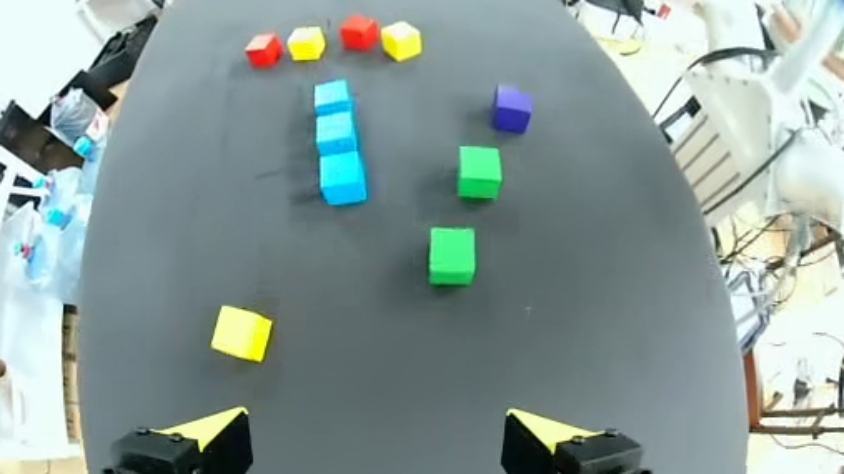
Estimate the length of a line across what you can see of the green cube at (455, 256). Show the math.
Physical size ≈ 3.0 cm
Opposite edges: (430, 256), (475, 256)
Size in pixels = 475 - 430 = 45 px
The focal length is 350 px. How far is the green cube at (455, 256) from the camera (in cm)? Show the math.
Distance from the camera = focal length × physical size / size in pixels = 350 × 3.0 / 45 = 23.3 cm
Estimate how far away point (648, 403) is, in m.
0.204
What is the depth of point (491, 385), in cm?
22.9
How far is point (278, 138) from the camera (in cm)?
30.8
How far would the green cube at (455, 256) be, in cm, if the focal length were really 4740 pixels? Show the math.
Distance from the camera = focal length × physical size / size in pixels = 4740 × 3.0 / 45 = 316.0 cm
